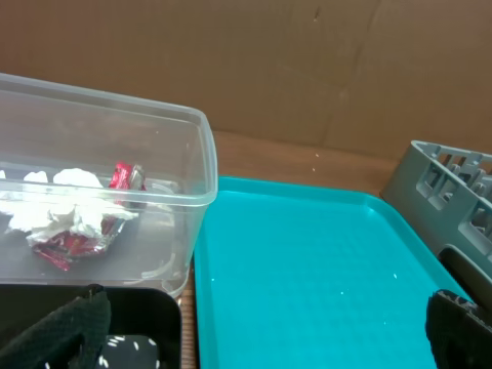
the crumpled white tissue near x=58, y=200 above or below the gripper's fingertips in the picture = above
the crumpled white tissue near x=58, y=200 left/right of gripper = left
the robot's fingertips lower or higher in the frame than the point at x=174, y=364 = higher
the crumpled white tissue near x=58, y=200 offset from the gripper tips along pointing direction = 5 inches
